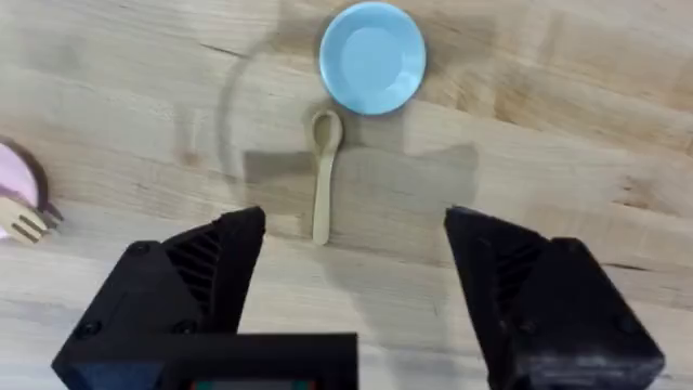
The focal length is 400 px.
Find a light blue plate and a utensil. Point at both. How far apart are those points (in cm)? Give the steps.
Light blue plate: at (371, 44), depth ≈ 29.3 cm
Utensil: at (326, 134), depth ≈ 31.2 cm
Offset across the image ≈ 7.3 cm
Depth offset = 31.2 - 29.3 = 1.9 cm
Straight-line distance = √(offset across the image² + depth offset²) = √(7.3² + 1.9²) = 7.5 cm
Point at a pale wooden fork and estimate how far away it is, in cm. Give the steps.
Position in the image: (25, 226)
Edge pixels: (7, 231), (30, 208)
Span in pixels = √((30 - 7)² + (231 - 208)²) = 33 px
Physical span ≈ 2.4 cm
Distance = focal length × physical span / span in pixels = 400 × 2.4 / 33 = 29.1 cm
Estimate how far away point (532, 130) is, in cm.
33.2
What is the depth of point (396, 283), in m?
0.35
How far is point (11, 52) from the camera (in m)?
0.27
